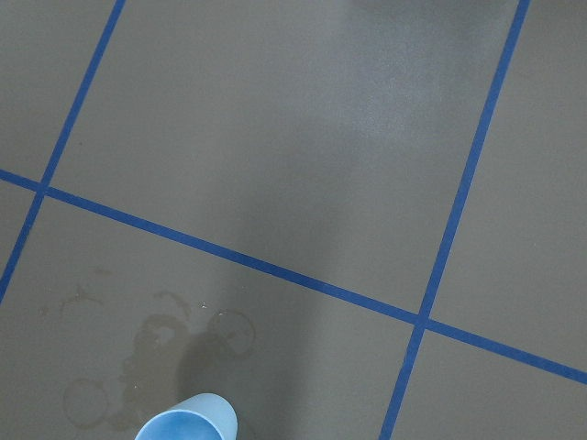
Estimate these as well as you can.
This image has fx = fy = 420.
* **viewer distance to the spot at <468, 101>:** 41.3 centimeters
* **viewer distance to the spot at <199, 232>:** 41.6 centimeters
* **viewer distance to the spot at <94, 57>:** 44.3 centimeters
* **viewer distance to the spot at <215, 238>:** 41.4 centimeters
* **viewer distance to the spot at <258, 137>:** 42.2 centimeters
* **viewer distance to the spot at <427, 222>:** 40.3 centimeters
